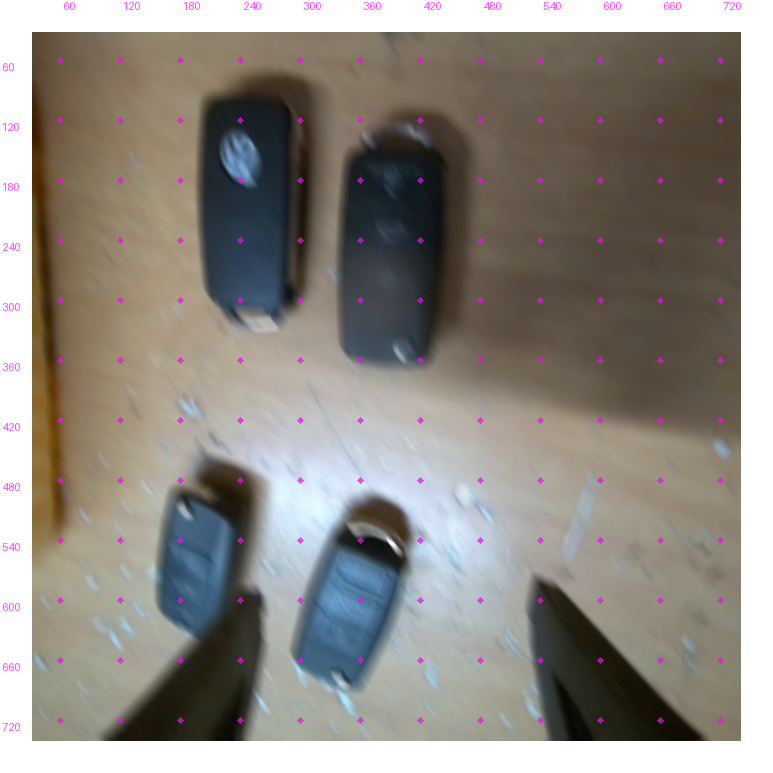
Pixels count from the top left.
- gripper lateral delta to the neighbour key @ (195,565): left by 78 millimeters
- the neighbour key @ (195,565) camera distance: 160 millimeters
